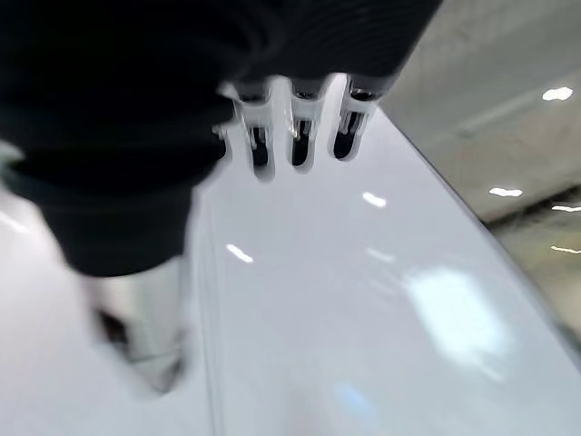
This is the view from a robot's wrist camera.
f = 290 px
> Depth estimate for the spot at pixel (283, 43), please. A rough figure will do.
61 mm
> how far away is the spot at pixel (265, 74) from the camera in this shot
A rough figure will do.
73 mm
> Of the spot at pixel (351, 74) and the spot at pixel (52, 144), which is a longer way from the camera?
The spot at pixel (351, 74)
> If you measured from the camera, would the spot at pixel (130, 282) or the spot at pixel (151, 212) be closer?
The spot at pixel (151, 212)
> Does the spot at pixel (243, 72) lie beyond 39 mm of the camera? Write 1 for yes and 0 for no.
1
